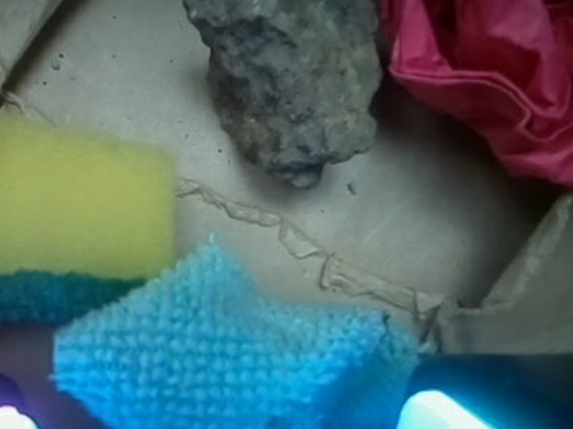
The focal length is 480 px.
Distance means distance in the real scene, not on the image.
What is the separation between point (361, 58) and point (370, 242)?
41 mm

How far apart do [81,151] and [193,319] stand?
28 millimetres

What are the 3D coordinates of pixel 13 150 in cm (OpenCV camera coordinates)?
(-3.4, -0.8, 5.6)

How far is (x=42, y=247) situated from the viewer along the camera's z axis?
0.191 feet

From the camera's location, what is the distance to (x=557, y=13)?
0.08 metres

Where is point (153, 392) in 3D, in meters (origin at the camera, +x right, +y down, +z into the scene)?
(-0.017, 0.023, 0.060)

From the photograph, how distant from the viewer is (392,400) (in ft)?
0.26

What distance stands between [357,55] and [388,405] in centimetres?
5.8

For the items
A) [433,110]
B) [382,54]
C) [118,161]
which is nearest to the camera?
[118,161]

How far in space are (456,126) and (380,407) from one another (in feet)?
0.22

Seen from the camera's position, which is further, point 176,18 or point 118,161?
point 176,18

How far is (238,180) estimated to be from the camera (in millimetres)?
103

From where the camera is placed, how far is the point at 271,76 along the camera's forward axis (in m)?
0.08

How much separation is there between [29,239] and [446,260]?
8.9cm

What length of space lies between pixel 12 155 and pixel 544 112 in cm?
7.6

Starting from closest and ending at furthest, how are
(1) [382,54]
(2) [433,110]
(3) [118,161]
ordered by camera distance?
(3) [118,161] < (1) [382,54] < (2) [433,110]

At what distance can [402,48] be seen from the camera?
0.273ft

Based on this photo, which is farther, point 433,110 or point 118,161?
point 433,110

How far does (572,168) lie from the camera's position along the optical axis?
83 mm

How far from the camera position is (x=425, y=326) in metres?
0.11

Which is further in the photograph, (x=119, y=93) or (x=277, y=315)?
(x=119, y=93)

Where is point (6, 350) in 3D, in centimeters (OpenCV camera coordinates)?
(-5.5, 2.7, 8.6)

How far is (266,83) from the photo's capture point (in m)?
0.08
